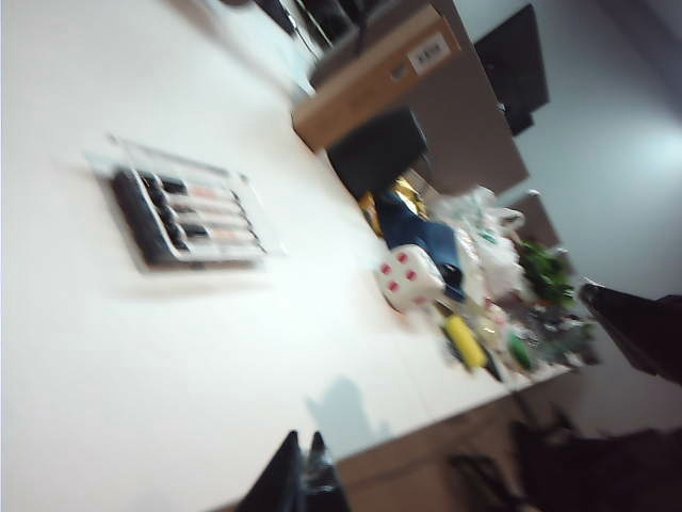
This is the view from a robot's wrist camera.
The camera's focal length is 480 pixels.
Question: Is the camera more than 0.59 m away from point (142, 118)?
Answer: No.

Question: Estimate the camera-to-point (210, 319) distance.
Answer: 0.388 m.

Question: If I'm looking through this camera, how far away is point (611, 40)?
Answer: 3.489 m.

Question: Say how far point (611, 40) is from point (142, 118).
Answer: 3.944 m.

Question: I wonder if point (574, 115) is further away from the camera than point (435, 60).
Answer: Yes.

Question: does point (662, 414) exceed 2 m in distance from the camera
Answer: Yes.

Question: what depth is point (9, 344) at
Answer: 0.247 m.

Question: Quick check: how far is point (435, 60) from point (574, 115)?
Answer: 3.133 m.

